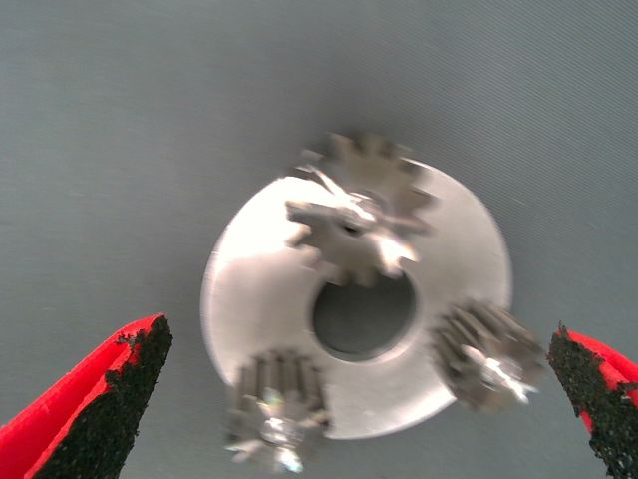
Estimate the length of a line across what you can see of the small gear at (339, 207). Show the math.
Physical size ≈ 4.1 cm
Edge pixels: (286, 204), (413, 213)
Size in the image = √((413 − 286)² + (213 − 204)²) = 127 px
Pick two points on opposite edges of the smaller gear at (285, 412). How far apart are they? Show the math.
Physical size ≈ 3.7 cm
Edge pixels: (233, 406), (327, 417)
Size in the image = √((327 − 233)² + (417 − 406)²) = 95 px
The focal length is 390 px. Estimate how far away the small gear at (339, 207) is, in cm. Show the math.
Depth = focal length × physical size / size in the image = 390 × 4.1 / 127 = 12.6 cm
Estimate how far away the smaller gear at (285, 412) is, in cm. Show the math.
Depth = focal length × physical size / size in the image = 390 × 3.7 / 95 = 15.2 cm
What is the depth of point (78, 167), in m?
0.142
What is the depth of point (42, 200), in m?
0.143
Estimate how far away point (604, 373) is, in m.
0.079
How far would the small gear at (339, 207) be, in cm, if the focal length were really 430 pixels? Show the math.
Depth = focal length × physical size / size in the image = 430 × 4.1 / 127 = 13.9 cm
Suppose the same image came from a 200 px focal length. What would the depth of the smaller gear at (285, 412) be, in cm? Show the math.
Depth = focal length × physical size / size in the image = 200 × 3.7 / 95 = 7.8 cm
